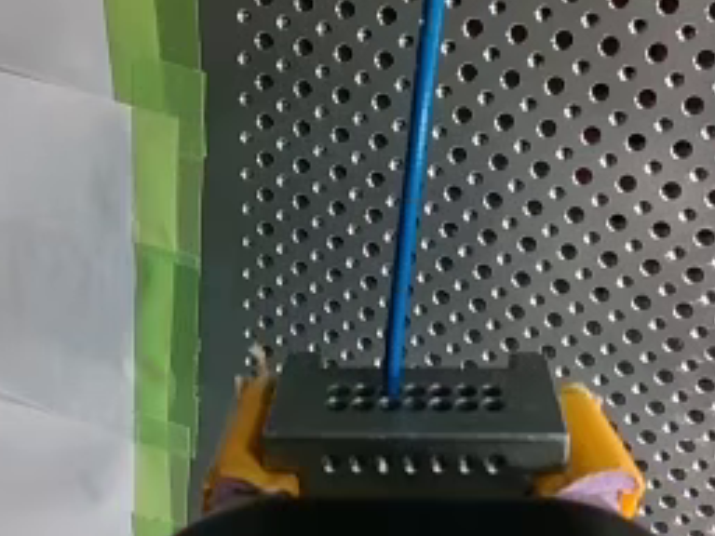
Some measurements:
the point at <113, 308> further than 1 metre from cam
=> no
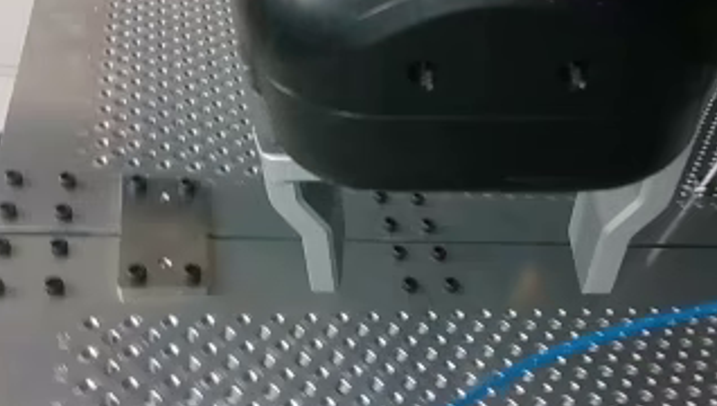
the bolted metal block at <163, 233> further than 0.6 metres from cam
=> no
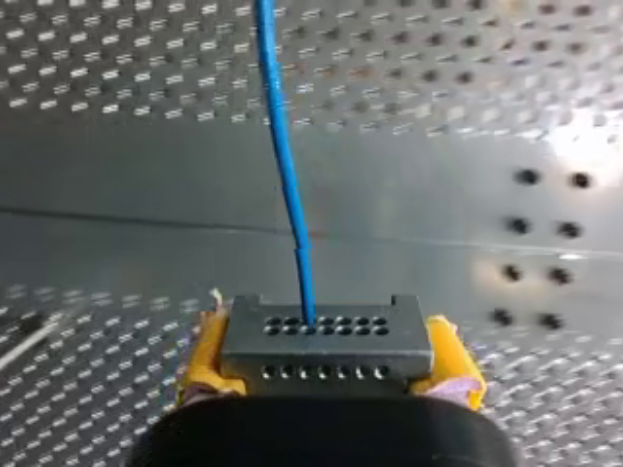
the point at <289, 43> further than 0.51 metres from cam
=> no
